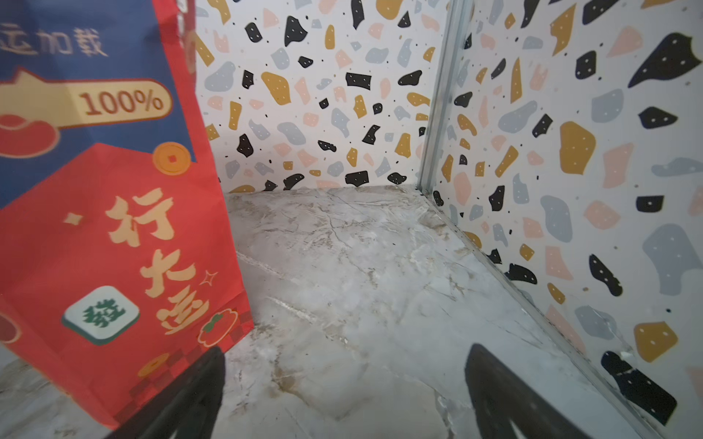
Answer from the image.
In this image, the depth of the surface at (345, 231) is roughly 15.9 in.
In camera coordinates, the surface at (449, 22) has a depth of 18.2 in.
Of the pair the surface at (118, 84) and the surface at (234, 140), the one farther out is the surface at (234, 140).
Looking through the camera, the surface at (367, 26) is about 17.7 in away.
Measured from the camera, the surface at (575, 54) is 11.6 in away.
